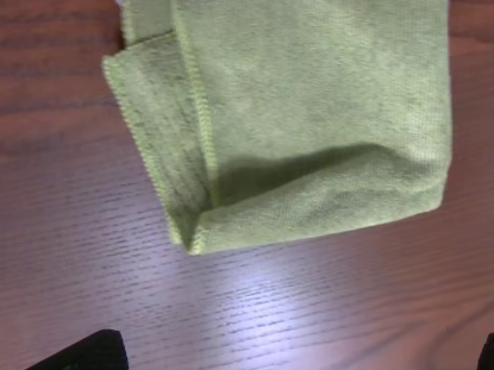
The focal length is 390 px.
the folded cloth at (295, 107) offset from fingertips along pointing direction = 123 mm.
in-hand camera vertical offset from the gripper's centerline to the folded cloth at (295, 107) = Up 36 mm.
